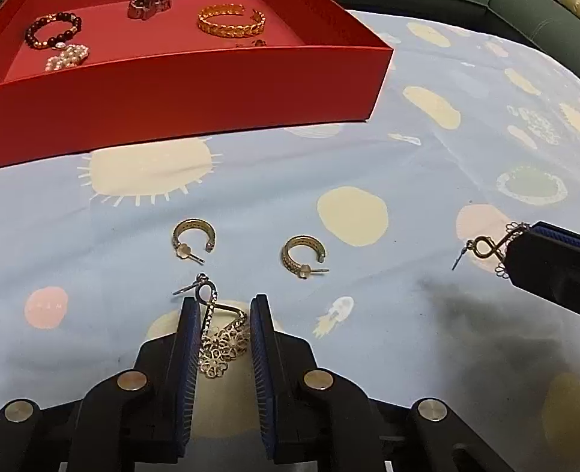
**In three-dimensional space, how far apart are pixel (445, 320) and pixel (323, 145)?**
10.9 cm

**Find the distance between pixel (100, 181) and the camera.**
15.6 cm

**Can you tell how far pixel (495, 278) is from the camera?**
16.6 cm

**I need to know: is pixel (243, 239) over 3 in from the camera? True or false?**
true

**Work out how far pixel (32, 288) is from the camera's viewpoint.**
12.1 cm

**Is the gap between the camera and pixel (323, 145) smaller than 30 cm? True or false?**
true

